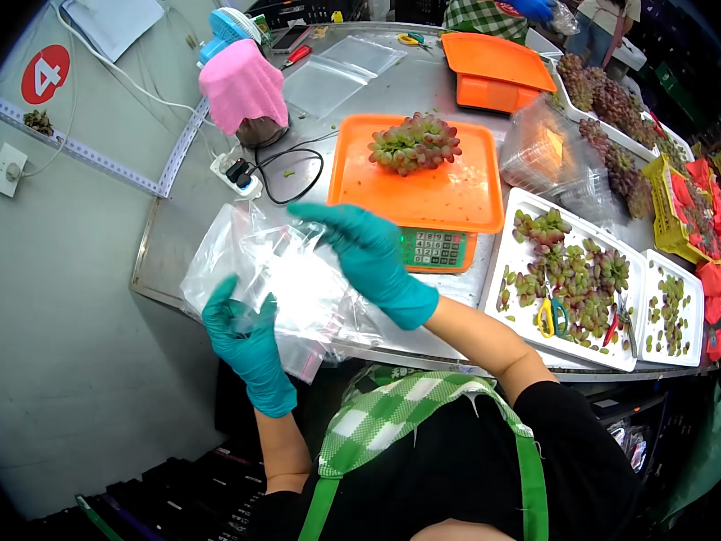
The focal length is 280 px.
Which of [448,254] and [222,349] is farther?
[448,254]

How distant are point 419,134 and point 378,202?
13.5cm

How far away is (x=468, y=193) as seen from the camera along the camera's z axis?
44.3cm

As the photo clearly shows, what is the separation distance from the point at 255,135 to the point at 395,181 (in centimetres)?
40.6

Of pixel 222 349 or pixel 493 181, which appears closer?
pixel 222 349

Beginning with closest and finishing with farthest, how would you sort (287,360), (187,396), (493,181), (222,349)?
1. (222,349)
2. (493,181)
3. (287,360)
4. (187,396)

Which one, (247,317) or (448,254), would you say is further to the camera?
(448,254)

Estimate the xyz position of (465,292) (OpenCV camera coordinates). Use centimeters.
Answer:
(20.8, 4.4, 52.2)

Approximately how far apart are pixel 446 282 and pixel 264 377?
39.3 cm

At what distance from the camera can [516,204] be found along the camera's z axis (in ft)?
1.655

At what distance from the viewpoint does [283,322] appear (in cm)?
51.4

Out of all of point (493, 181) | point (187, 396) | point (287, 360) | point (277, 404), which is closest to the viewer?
point (277, 404)

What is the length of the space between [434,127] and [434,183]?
101mm

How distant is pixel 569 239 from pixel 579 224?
4.6 cm

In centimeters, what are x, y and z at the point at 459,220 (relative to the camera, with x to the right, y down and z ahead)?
(16.3, -8.4, 43.4)

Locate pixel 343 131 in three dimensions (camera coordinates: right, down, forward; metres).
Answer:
(-0.034, -0.264, 0.481)

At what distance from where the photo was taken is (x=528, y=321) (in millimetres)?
476

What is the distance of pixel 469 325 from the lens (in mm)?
270

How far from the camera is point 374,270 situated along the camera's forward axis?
0.231 m

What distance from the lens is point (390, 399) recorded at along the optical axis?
0.249 meters

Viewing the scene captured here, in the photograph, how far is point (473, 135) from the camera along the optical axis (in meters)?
0.465

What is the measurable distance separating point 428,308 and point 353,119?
41.2 centimetres

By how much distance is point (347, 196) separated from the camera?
0.459 m
